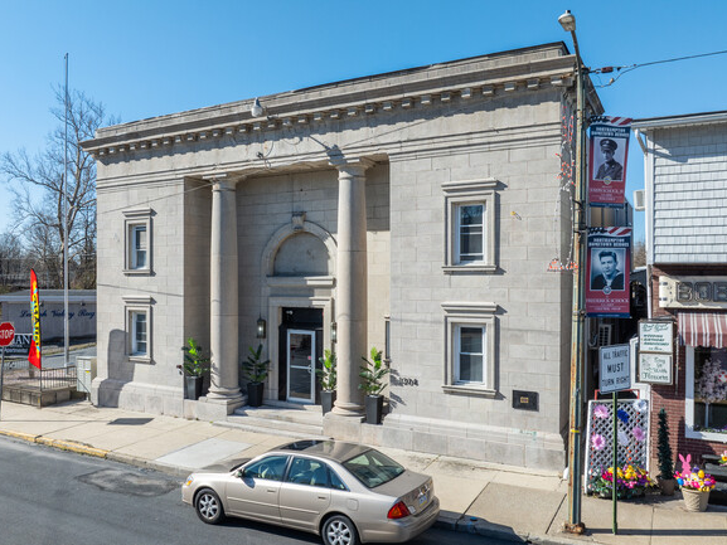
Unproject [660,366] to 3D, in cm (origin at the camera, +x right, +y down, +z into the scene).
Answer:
(571, 182, 1130)

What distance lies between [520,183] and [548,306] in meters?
2.86

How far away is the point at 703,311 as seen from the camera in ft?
37.4

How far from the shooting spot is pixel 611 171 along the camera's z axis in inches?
378

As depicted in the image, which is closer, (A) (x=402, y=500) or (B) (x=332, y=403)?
(A) (x=402, y=500)

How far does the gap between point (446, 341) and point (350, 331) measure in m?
2.67

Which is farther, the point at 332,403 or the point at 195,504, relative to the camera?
the point at 332,403

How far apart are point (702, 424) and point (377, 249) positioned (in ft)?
27.9

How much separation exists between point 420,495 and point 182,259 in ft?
39.0

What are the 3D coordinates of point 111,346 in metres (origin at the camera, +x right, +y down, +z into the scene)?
(-8.64, 2.55, 19.53)

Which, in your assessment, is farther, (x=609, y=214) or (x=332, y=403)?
(x=609, y=214)

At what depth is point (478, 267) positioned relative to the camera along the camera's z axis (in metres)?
13.7

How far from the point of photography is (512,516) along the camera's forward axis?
1024cm

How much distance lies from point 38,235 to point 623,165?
55393mm

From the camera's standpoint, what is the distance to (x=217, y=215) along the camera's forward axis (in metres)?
17.6

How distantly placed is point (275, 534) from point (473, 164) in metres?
9.09

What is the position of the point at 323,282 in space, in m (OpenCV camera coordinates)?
(-1.19, 0.30, 16.96)

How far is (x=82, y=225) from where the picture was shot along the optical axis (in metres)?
47.3

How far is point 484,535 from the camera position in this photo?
32.0 feet

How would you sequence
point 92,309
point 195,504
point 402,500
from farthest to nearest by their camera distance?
point 92,309
point 195,504
point 402,500

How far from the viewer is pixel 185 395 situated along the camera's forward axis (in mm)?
17910

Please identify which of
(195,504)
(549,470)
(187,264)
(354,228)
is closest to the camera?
(195,504)

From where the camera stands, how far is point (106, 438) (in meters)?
15.5
